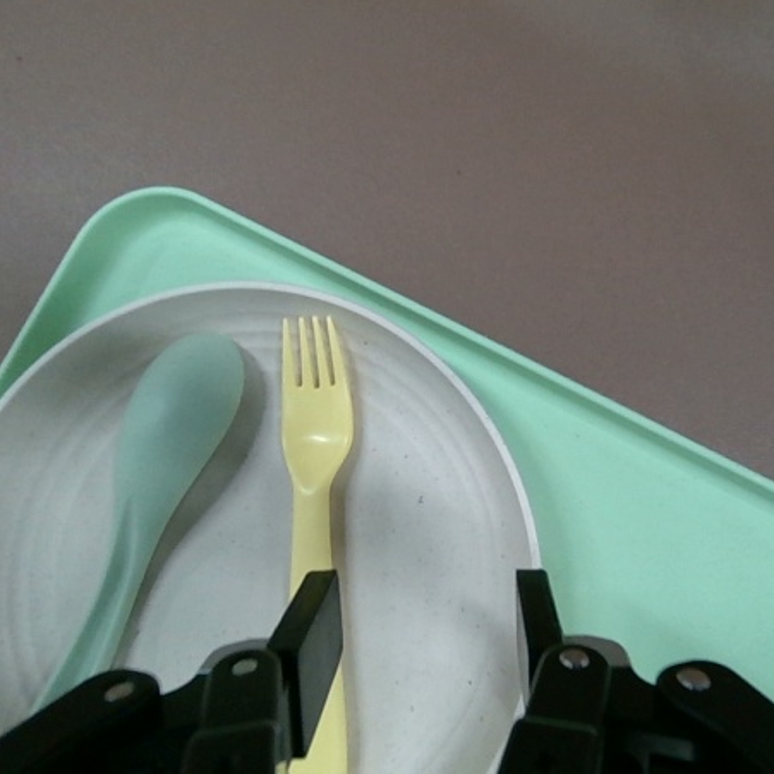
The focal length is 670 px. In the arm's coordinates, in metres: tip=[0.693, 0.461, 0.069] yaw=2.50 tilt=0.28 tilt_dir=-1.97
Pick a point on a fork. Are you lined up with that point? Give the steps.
Fork: pixel (316, 412)
Going straight down, the gripper lands at: (445, 577)
Gap right in the picture ≈ -0.040 m
Gap up in the picture ≈ 0.051 m
Picture right, in the arm's axes = (cos(yaw), sin(yaw)) = (cos(2.50), sin(2.50)) = (-0.801, 0.598)
Picture up, in the arm's axes = (-sin(yaw), cos(yaw)) = (-0.598, -0.801)
Move = gap right × picture right + gap up × picture up = -0.040 × (-0.801, 0.598) + 0.051 × (-0.598, -0.801) = (0.002, -0.065) m
New position = tip + move = (0.693, 0.461) + (0.002, -0.065) = (0.695, 0.396) m
Distance to move = √(0.002² + (-0.065)²) = 0.065 m
Lined up (within 0.02 m)? 0.065 ≥ 0.02, so no
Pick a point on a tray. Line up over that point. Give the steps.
Tray: pixel (682, 558)
Going straight down, the gripper lands at: (445, 577)
Gap right in the picture ≈ 0.078 m
Gap up in the picture ≈ 0.003 m
Picture right, in the arm's axes = (cos(yaw), sin(yaw)) = (cos(2.50), sin(2.50)) = (-0.801, 0.598)
Picture up, in the arm's axes = (-sin(yaw), cos(yaw)) = (-0.598, -0.801)
Move = gap right × picture right + gap up × picture up = 0.078 × (-0.801, 0.598) + 0.003 × (-0.598, -0.801) = (-0.064, 0.044) m
New position = tip + move = (0.693, 0.461) + (-0.064, 0.044) = (0.629, 0.505) m
Distance to move = √((-0.064)² + 0.044²) = 0.078 m
Lined up to begin with (within 0.02 m)? 0.078 ≥ 0.02, so no
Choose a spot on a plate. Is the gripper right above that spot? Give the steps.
Plate: pixel (435, 529)
Going straight down, the gripper lands at: (445, 577)
Gap right in the picture ≈ -0.003 m
Gap up in the picture ≈ 0.015 m
Picture right, in the arm's axes = (cos(yaw), sin(yaw)) = (cos(2.50), sin(2.50)) = (-0.801, 0.598)
Picture up, in the arm's axes = (-sin(yaw), cos(yaw)) = (-0.598, -0.801)
Move = gap right × picture right + gap up × picture up = -0.003 × (-0.801, 0.598) + 0.015 × (-0.598, -0.801) = (-0.007, -0.014) m
New position = tip + move = (0.693, 0.461) + (-0.007, -0.014) = (0.686, 0.447) m
Distance to move = √((-0.007)² + (-0.014)²) = 0.016 m
Lined up (within 0.02 m)? 0.016 < 0.02, so yes
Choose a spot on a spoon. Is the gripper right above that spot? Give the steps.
Spoon: pixel (182, 412)
Going straight down, the gripper lands at: (445, 577)
Gap right in the picture ≈ -0.079 m
Gap up in the picture ≈ 0.052 m
Picture right, in the arm's axes = (cos(yaw), sin(yaw)) = (cos(2.50), sin(2.50)) = (-0.801, 0.598)
Picture up, in the arm's axes = (-sin(yaw), cos(yaw)) = (-0.598, -0.801)
Move = gap right × picture right + gap up × picture up = -0.079 × (-0.801, 0.598) + 0.052 × (-0.598, -0.801) = (0.032, -0.089) m
New position = tip + move = (0.693, 0.461) + (0.032, -0.089) = (0.725, 0.372) m
Distance to move = √(0.032² + (-0.089)²) = 0.095 m
Lined up (within 0.02 m)? 0.095 ≥ 0.02, so no
